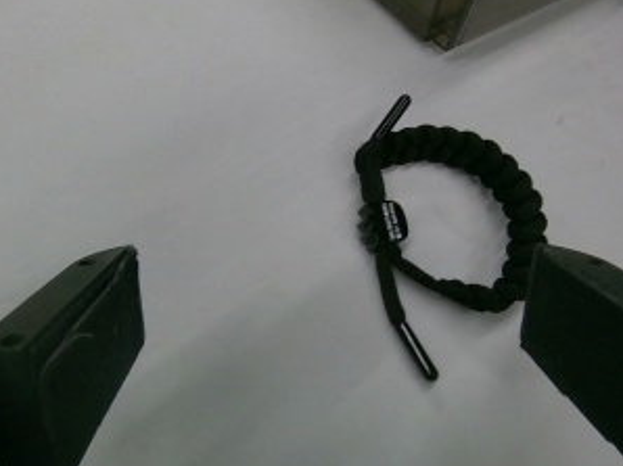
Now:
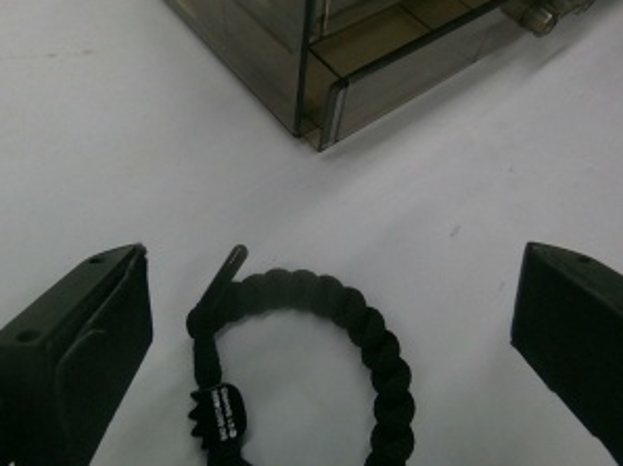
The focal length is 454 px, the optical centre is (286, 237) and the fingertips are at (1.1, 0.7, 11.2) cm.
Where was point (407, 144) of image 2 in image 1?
[516, 53]
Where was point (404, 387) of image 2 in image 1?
[536, 209]
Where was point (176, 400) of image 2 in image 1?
[345, 218]
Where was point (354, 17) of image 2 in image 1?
out of view
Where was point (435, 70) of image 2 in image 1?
out of view
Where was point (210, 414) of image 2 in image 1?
[380, 221]
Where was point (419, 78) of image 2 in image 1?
out of view
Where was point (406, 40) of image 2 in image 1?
out of view
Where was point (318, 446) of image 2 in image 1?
[462, 257]
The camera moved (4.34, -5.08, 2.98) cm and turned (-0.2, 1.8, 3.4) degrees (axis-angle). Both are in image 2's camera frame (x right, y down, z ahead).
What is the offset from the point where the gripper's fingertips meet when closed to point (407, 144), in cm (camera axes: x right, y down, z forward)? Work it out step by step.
Match in image 1: (516, 53)
Lens distortion: small
Corrected for the turn = (516, 53) rotated by (0.2, -1.8, -3.4) degrees = (488, 41)
Shift in y = 41 − 144 = -103 px
Pixels from centre = 41 − 237 = -196 px
Depth = (focal length × move down − pixels from centre × move ahead) ÷ shift = (454 × (-5.08) − (-196) × 2.98) ÷ (-103) = (-2306.32 − (-584.08)) ÷ (-103) = -1722.24 ÷ (-103) = 16.7 cm
Right of the camera = (x − centre x) × depth ÷ focal length = (407 − 286) × 16.7 ÷ 454 = 4.5 cm
Down from the camera = (y − centre y) × depth ÷ focal length = (144 − 237) × 16.7 ÷ 454 = -3.4 cm
Offset = (right, down, depth) − fingertips = (4.5, -3.4, 16.7) − (1.1, 0.7, 11.2) = (3.4, -4.1, 5.5) cm
Is that point where the fingertips would close? no
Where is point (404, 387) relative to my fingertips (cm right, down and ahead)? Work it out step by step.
Match in image 1: (536, 209)
Lens distortion: small
Corrected for the turn = (536, 209) rotated by (0.2, -1.8, -3.4) degrees = (516, 194)
Shift in y = 194 − 387 = -193 px
Pixels from centre = 194 − 237 = -43 px
Depth = (focal length × move down − pixels from centre × move ahead) ÷ shift = (454 × (-5.08) − (-43) × 2.98) ÷ (-193) = (-2306.32 − (-128.14)) ÷ (-193) = -2178.18 ÷ (-193) = 11.3 cm
Right of the camera = (x − centre x) × depth ÷ focal length = (404 − 286) × 11.3 ÷ 454 = 2.9 cm
Down from the camera = (y − centre y) × depth ÷ focal length = (387 − 237) × 11.3 ÷ 454 = 3.7 cm
Offset = (right, down, depth) − fingertips = (2.9, 3.7, 11.3) − (1.1, 0.7, 11.2) = (1.8, 3.0, 0.1) cm
Is that point where the fingertips would close? no
